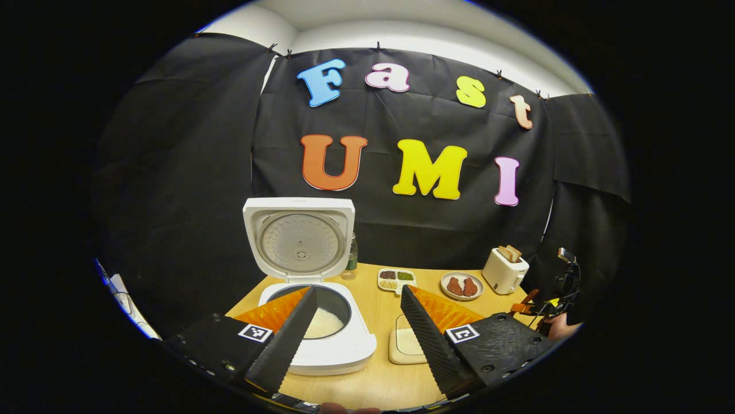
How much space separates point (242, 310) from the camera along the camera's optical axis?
34.7cm

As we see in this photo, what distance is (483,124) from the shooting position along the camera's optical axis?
69.3cm

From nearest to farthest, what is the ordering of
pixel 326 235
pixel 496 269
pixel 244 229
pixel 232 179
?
pixel 326 235, pixel 496 269, pixel 232 179, pixel 244 229

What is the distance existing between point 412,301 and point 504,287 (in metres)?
0.628

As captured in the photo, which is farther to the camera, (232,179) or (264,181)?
(264,181)

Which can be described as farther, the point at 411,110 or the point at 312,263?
the point at 411,110

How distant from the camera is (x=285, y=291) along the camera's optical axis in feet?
1.220

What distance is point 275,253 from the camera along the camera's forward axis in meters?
0.366

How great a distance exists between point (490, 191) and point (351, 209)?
74.2cm

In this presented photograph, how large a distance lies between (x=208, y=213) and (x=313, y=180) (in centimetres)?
50.5

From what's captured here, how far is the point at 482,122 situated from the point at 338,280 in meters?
1.045

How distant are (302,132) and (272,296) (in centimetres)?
75.5

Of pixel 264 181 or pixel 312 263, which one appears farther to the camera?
pixel 264 181

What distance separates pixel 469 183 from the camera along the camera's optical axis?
29.66 inches

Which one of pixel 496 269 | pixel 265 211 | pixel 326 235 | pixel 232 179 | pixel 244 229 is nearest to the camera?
pixel 265 211

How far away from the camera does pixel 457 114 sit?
2.241 ft

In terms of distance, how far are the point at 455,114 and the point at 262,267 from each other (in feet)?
3.253

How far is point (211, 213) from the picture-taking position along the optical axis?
1.832 ft

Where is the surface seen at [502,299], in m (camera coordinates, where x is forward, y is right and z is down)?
(0.448, 0.500, 0.379)

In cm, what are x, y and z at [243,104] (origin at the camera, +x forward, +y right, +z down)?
(58.5, -58.3, -55.5)

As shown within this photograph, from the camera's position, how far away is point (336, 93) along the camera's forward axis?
0.712 m

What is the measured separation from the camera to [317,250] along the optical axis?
400 millimetres

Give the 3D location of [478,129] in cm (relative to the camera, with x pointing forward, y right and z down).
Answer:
(70.5, 55.4, -44.0)
